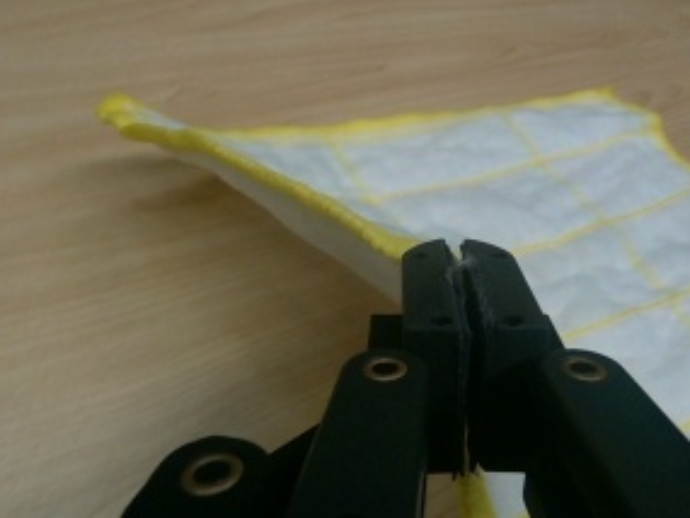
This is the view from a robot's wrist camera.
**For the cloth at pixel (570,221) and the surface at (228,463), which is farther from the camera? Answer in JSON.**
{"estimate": "cloth at pixel (570,221)"}

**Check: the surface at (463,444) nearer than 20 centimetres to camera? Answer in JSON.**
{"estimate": true}

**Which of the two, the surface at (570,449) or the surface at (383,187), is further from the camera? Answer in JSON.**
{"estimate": "surface at (383,187)"}

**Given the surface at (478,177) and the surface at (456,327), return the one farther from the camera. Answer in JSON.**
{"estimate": "surface at (478,177)"}

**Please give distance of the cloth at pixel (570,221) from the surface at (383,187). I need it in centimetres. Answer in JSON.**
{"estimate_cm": 8.9}

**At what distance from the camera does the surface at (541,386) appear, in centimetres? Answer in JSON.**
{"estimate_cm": 6.8}

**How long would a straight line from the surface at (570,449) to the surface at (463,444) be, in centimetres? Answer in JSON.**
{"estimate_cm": 2.6}

